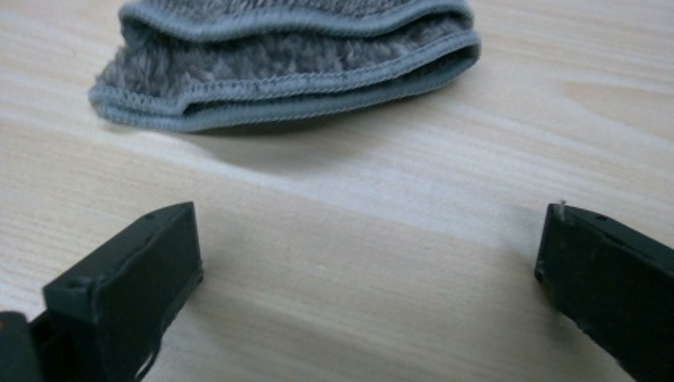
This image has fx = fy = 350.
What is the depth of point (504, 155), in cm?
11.3
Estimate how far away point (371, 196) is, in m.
0.108
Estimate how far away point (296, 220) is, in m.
0.106
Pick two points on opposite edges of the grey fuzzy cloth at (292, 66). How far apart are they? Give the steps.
Physical span ≈ 12.4 cm
Edge pixels: (107, 66), (469, 66)
Span in pixels = 469 − 107 = 362 px
